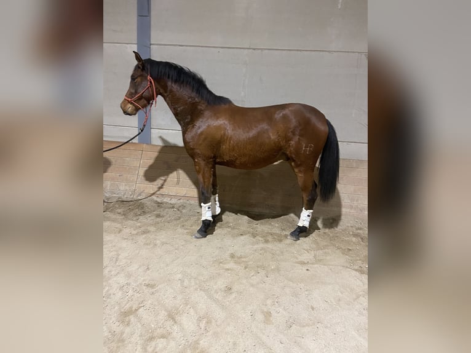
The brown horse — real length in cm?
198 cm
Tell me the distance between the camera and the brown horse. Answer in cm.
254 cm
